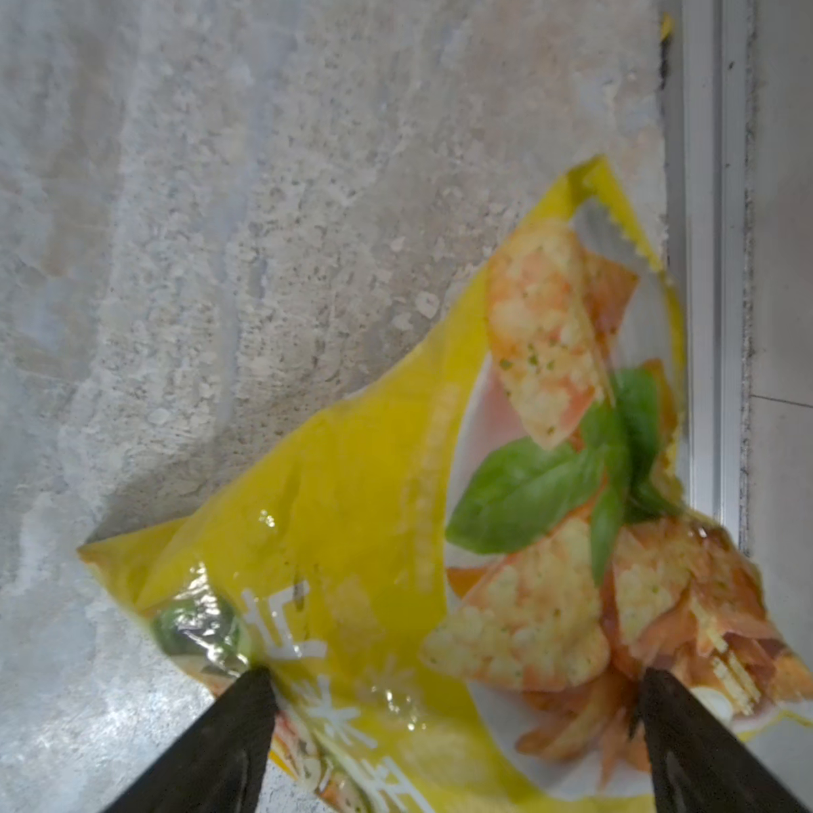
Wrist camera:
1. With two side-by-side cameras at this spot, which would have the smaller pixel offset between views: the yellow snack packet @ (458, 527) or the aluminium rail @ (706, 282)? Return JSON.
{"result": "the aluminium rail"}
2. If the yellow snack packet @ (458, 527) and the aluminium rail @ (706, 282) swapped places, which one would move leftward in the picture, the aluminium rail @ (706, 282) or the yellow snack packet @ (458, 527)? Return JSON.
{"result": "the aluminium rail"}
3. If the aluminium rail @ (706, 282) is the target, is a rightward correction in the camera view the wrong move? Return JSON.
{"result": "no"}
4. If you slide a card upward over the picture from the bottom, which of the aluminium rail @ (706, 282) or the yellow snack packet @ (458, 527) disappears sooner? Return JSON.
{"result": "the yellow snack packet"}
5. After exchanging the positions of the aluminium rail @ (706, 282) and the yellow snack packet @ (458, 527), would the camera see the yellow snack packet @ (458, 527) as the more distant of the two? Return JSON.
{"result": "yes"}
